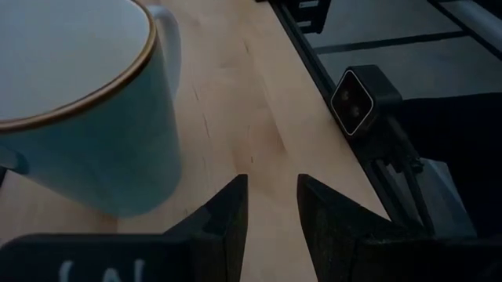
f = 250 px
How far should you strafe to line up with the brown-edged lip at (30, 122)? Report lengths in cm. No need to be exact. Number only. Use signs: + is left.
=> +8
